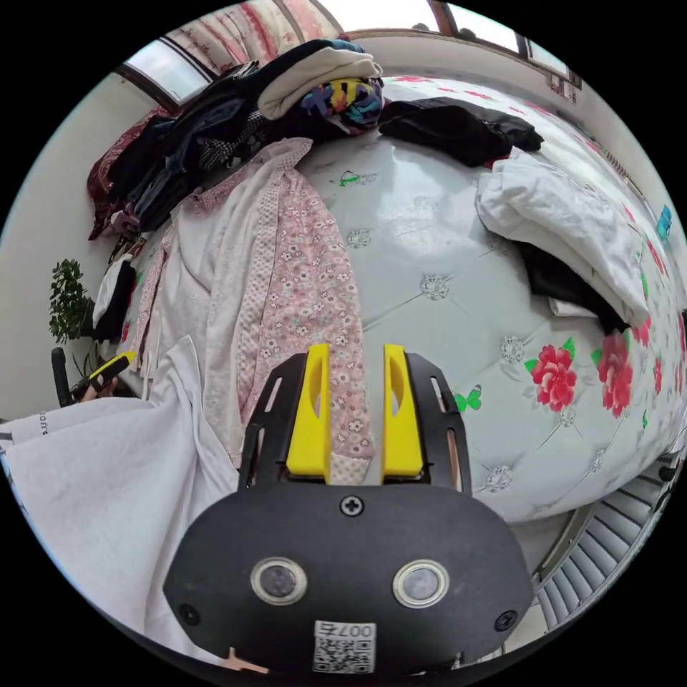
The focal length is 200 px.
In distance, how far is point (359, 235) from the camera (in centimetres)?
20.9

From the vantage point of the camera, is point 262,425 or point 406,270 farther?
point 406,270

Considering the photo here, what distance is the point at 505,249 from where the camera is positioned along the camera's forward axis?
0.532ft

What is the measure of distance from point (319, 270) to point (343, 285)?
0.037 meters

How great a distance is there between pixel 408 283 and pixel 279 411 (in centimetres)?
16.7

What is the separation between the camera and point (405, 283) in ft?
0.606

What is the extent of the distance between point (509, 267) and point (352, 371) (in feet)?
0.661

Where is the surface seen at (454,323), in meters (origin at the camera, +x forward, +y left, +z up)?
(0.166, -0.101, 0.022)

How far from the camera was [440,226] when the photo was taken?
186 millimetres

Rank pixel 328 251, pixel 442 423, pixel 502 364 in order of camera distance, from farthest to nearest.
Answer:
pixel 328 251, pixel 502 364, pixel 442 423

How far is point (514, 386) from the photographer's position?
14.1 centimetres

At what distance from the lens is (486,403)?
146 mm

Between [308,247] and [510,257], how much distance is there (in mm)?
233

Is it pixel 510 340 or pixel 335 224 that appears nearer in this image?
pixel 510 340

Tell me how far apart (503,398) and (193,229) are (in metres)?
0.579

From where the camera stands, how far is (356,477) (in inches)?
6.15

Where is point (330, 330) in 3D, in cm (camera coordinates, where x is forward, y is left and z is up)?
(18.8, 1.4, 1.7)

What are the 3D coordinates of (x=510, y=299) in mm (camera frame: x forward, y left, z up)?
(154, -165, 49)

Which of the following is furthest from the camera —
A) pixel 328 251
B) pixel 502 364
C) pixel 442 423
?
pixel 328 251

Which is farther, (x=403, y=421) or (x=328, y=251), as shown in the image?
(x=328, y=251)

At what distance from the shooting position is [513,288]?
15.5 centimetres

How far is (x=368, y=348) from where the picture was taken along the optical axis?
0.599 feet

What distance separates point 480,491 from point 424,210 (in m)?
0.308
